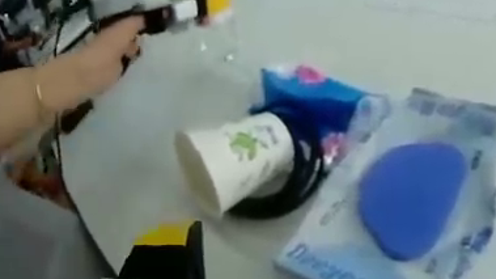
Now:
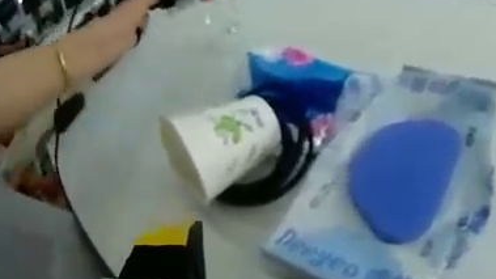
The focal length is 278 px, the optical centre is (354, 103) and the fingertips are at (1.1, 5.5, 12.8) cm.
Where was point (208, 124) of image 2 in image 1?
[224, 140]
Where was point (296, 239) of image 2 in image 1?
[307, 253]
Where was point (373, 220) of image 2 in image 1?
[381, 238]
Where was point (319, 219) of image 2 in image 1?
[330, 235]
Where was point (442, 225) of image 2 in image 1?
[447, 245]
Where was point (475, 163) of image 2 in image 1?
[480, 185]
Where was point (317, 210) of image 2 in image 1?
[327, 226]
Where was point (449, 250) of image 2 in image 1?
[453, 268]
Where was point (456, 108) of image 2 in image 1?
[463, 131]
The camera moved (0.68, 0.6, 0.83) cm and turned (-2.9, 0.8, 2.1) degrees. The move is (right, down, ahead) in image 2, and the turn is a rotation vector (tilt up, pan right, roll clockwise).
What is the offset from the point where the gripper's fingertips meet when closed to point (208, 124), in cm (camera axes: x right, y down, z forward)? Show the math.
Match in image 1: (224, 140)
Lens distortion: too large to triangulate
Depth ≈ 17.0 cm
Right of the camera ≈ -9.9 cm
Down from the camera ≈ 1.5 cm
Offset = (right, down, depth) - fingertips = (-9.9, 1.5, 17.0) - (1.1, 5.5, 12.8) = (-11.0, -4.0, 4.2) cm
Between the fingers? no
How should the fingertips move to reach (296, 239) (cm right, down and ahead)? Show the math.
Match in image 1: (307, 253)
Lens distortion: too large to triangulate
Depth ≈ 15.8 cm
Right of the camera ≈ -3.7 cm
Down from the camera ≈ 8.6 cm
Offset = (right, down, depth) - fingertips = (-3.7, 8.6, 15.8) - (1.1, 5.5, 12.8) = (-4.8, 3.1, 3.0) cm
Between the fingers? no
